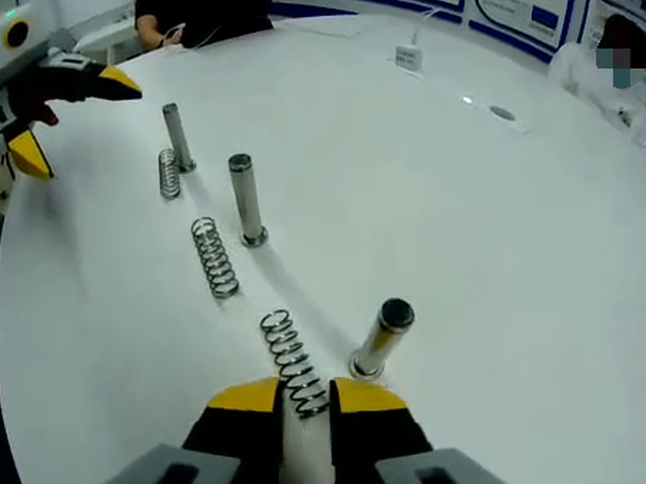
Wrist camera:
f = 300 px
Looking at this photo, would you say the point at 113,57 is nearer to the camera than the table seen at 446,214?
nope

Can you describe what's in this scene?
Three metal coil springs lie on a white tabletop, with three shiny metal posts standing near them. Black and yellow gripper fingers reach in at the bottom, and another robot gripper is at the upper left. People are partly visible at the far edge of the table, along with blue and white panels.

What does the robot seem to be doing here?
Picking up a spring, perhaps to put on a post

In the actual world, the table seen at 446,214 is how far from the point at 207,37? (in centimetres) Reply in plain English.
Around 61.9 cm.

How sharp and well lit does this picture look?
It is brightly lit but somewhat soft and grainy, with the background less clear.

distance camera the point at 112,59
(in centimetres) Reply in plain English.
Depth: 128.7 cm.

